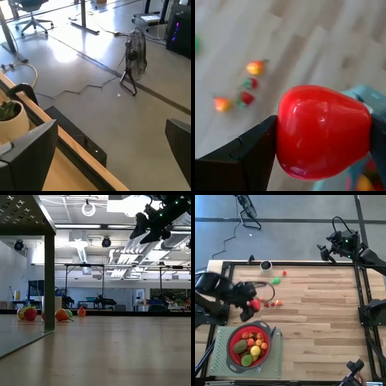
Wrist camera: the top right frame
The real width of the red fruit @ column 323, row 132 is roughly 2.0 inches.
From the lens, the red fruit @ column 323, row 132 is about 3.4 inches away.
